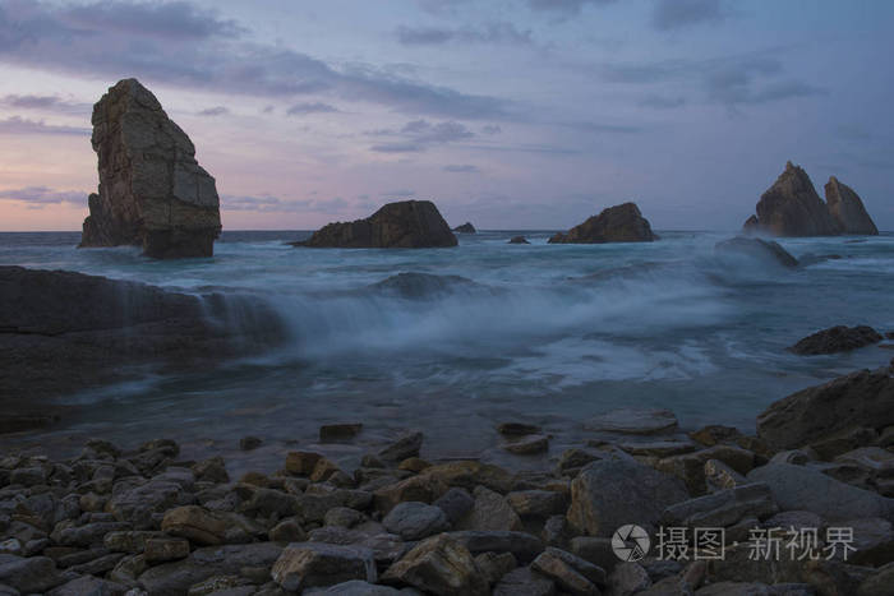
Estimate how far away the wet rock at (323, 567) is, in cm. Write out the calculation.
Edge pixels: (270, 572), (373, 557)
Real size ≈ 36.3 cm
Size in pixels = √((373 - 270)² + (572 - 557)²) = 104 px
Focal length ≈ 610 px
Distance from the camera = focal length · real size / size in pixels = 610 · 36.3 / 104 = 212.9 cm
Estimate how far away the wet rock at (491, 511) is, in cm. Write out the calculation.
Edge pixels: (461, 524), (521, 524)
Real size ≈ 27.6 cm
Size in pixels = 521 - 461 = 60 px
Distance from the camera = focal length · real size / size in pixels = 610 · 27.6 / 60 = 280.6 cm
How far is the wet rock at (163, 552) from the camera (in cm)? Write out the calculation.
Edge pixels: (142, 550), (190, 550)
Real size ≈ 19.3 cm
Size in pixels = 190 - 142 = 48 px
Distance from the camera = focal length · real size / size in pixels = 610 · 19.3 / 48 = 245.3 cm
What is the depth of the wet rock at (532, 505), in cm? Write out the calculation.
Edge pixels: (508, 501), (566, 501)
Real size ≈ 27.7 cm
Size in pixels = 566 - 508 = 58 px
Distance from the camera = focal length · real size / size in pixels = 610 · 27.7 / 58 = 291.3 cm
